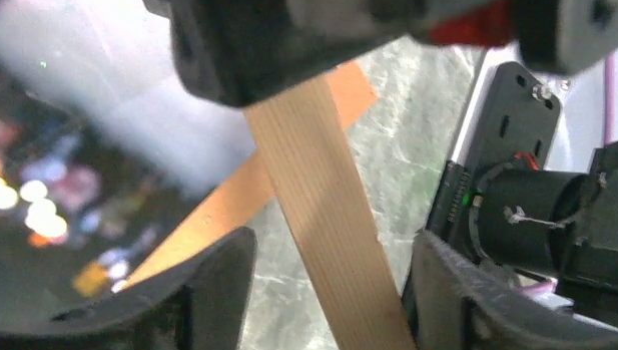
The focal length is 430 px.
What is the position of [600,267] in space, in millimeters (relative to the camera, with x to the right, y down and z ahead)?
(126, 40, 174)

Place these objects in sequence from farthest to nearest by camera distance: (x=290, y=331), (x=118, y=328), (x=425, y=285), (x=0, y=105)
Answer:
(x=290, y=331) > (x=0, y=105) > (x=425, y=285) > (x=118, y=328)

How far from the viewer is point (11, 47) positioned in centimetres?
16.5

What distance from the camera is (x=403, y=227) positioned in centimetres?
25.6

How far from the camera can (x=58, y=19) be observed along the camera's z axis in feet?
0.56

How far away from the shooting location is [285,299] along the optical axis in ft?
0.74

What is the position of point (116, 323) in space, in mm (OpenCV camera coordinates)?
(-29, 23, 69)

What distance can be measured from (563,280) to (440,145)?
0.342ft

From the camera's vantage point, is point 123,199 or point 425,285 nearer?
point 425,285

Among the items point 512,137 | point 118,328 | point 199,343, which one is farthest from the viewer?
point 512,137

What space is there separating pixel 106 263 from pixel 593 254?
0.21 m

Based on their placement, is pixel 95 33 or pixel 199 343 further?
pixel 95 33

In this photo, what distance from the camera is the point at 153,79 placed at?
18.6 centimetres

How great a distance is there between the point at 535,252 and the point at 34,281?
0.24 metres

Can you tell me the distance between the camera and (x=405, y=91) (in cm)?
25.0

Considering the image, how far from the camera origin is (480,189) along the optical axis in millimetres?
265

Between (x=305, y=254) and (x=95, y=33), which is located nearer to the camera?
(x=305, y=254)

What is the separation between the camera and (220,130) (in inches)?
7.85

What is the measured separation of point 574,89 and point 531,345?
0.34 m

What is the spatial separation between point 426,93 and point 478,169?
0.06 metres

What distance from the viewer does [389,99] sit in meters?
0.24

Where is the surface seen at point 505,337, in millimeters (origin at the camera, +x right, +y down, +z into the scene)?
(27, 23, 57)

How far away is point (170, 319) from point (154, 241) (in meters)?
0.12
